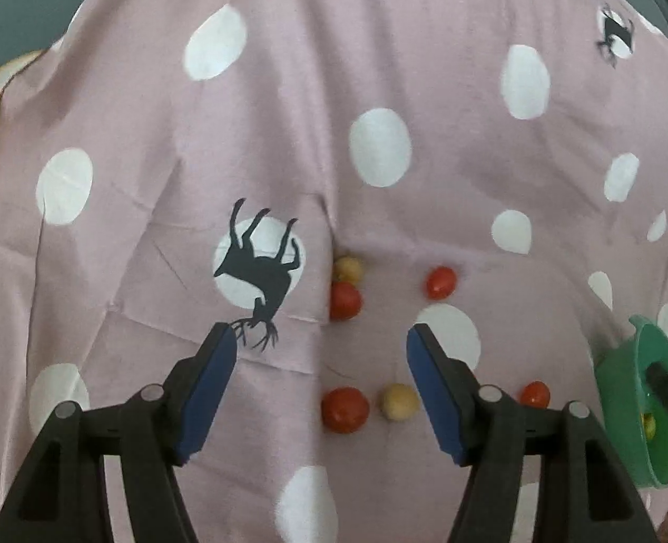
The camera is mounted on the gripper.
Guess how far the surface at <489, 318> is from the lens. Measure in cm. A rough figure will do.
28cm.

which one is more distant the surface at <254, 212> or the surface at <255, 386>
The surface at <254, 212>.

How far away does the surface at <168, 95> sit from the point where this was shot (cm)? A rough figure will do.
22cm.

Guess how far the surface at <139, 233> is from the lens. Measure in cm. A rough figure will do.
21cm.

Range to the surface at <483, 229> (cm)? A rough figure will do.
33cm.

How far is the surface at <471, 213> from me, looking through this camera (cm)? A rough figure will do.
33cm.

